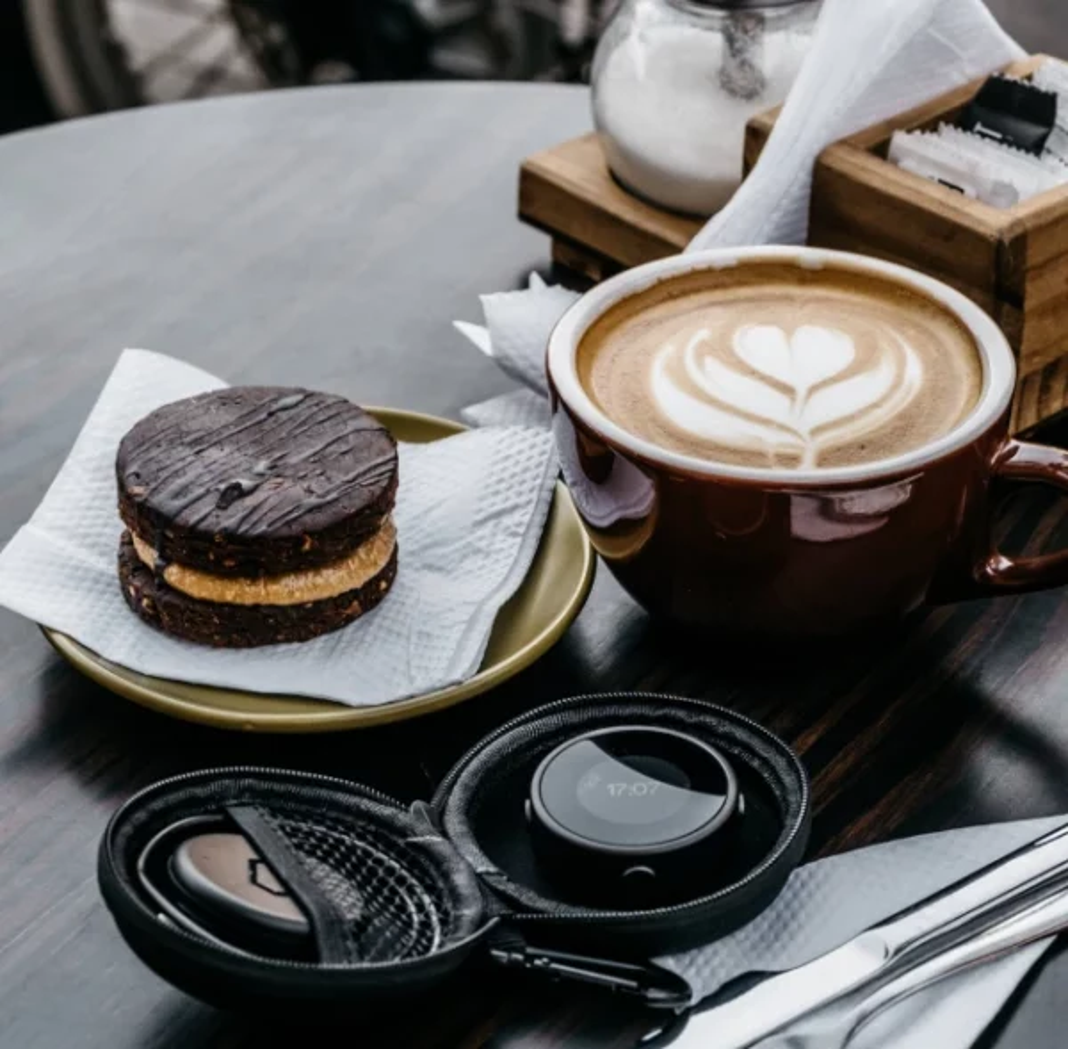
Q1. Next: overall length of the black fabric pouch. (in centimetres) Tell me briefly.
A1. Somewhere around 15.8 centimetres.

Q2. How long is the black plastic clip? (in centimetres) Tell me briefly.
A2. 4.7 centimetres.

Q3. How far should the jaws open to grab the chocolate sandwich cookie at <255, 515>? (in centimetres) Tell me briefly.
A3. Somewhere near 6.8 centimetres.

